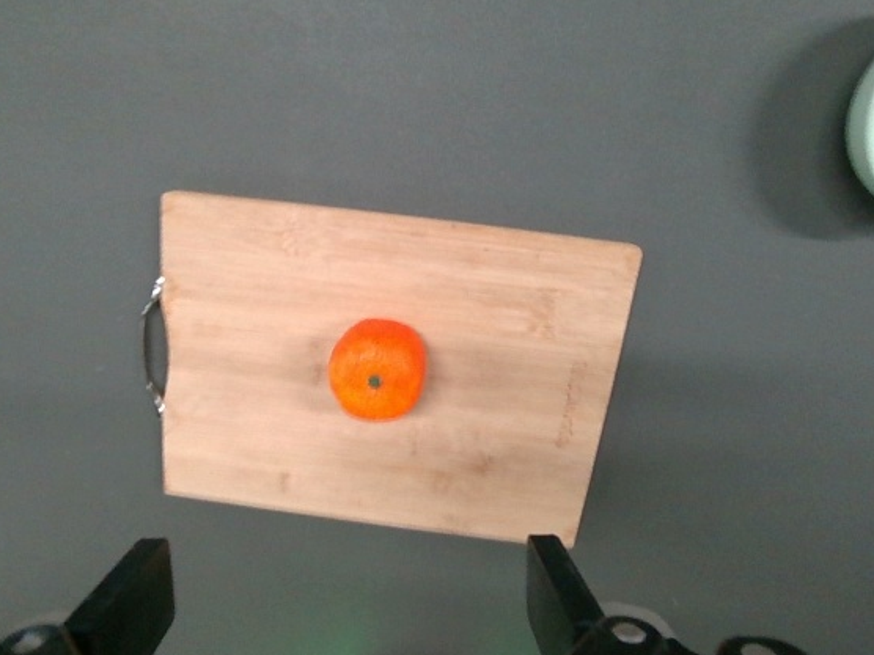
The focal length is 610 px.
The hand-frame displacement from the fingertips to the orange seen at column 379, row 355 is 0.3 cm right, 3.6 cm up and 22.6 cm forward.
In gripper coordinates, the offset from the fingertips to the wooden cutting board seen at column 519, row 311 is 10.0 cm right, 6.3 cm up and 26.7 cm forward.
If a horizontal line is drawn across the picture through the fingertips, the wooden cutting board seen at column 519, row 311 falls above it.
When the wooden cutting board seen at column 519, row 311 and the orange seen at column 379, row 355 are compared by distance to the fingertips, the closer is the orange.
